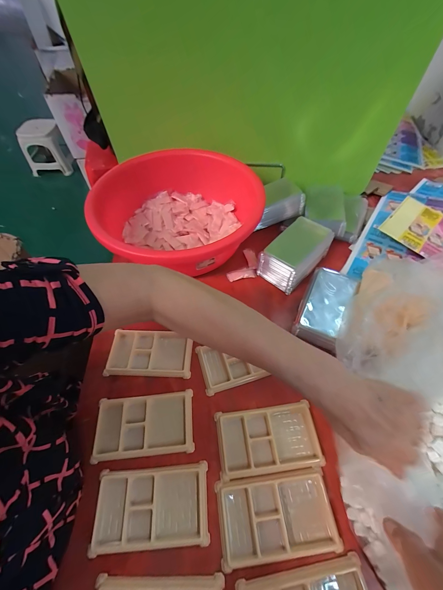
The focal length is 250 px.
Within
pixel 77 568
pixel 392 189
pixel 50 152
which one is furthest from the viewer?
pixel 50 152

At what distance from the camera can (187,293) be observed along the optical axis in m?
0.242

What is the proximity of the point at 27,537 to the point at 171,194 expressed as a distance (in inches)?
23.15

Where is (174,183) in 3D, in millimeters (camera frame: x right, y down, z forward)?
(-110, -261, 575)

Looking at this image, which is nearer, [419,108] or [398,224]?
[398,224]

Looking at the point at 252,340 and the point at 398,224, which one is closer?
the point at 252,340

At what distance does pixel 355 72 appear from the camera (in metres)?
0.403

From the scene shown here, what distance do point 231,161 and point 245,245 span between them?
7.08 inches

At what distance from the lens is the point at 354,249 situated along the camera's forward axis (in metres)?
0.514

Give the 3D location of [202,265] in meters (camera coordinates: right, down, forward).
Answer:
(-0.035, -0.052, 0.437)

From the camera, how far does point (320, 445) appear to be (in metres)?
0.343

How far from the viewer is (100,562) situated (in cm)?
28.0

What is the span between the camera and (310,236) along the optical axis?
480 mm

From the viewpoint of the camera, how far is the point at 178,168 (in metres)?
0.556

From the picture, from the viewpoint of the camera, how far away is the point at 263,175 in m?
0.575

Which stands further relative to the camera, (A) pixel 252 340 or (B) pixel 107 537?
(B) pixel 107 537

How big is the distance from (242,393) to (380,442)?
18.9cm

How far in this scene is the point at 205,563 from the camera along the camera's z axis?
0.919 ft

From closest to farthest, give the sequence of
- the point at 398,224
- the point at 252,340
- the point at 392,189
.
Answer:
the point at 252,340
the point at 398,224
the point at 392,189

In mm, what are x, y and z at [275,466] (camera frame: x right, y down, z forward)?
(70, 224, 320)

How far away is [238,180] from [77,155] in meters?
1.462

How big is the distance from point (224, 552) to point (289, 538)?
0.258 ft

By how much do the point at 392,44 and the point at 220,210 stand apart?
37.5cm
